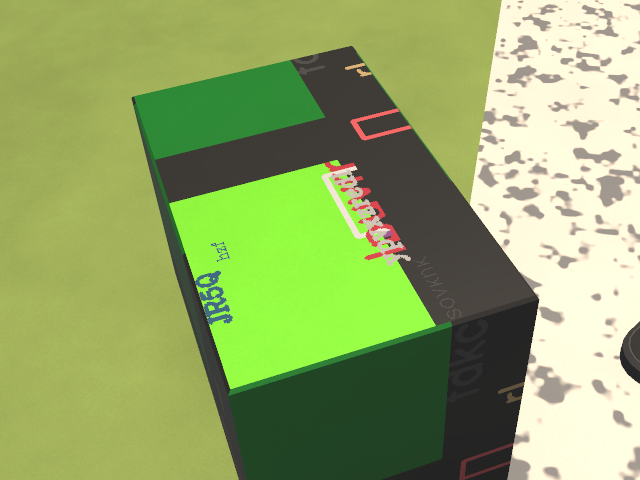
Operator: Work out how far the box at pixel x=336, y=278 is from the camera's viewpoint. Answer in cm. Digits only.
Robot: 19.2
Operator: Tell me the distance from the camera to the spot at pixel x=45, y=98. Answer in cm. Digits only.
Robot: 39.3
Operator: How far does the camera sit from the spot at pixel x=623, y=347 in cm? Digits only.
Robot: 26.0
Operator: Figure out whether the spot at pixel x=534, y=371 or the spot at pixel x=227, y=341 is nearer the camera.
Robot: spot at pixel x=227, y=341
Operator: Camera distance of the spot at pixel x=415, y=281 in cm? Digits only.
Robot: 18.9
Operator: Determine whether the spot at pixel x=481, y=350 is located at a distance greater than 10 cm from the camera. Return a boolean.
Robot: True
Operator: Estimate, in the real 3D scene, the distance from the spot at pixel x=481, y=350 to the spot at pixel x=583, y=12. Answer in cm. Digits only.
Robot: 28.5
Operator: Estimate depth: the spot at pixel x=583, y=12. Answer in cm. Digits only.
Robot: 42.1
